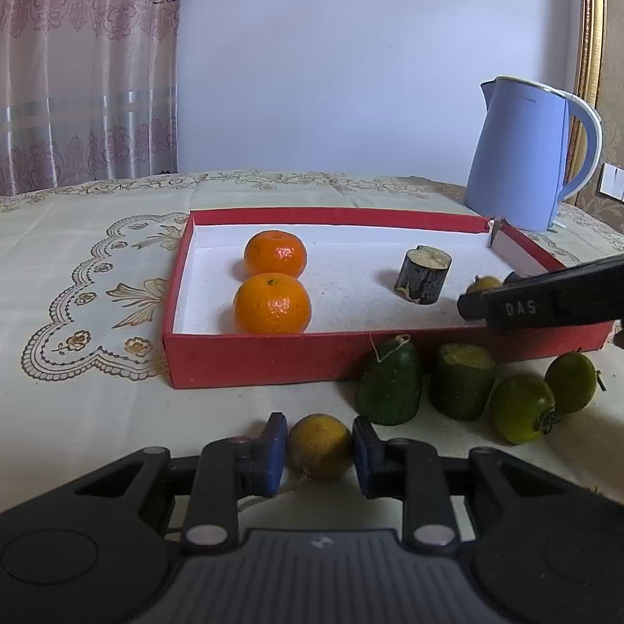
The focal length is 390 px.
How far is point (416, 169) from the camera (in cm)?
111.3
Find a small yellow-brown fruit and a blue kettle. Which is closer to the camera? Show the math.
Small yellow-brown fruit: pixel (320, 445), depth ≈ 14.1 cm
Blue kettle: pixel (523, 162), depth ≈ 47.7 cm
Comparison: 14.1 < 47.7
Closer to the camera: small yellow-brown fruit
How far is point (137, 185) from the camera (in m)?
0.513
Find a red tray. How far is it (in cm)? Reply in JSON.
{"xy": [250, 359], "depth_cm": 18.3}
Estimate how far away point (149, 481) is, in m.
0.078
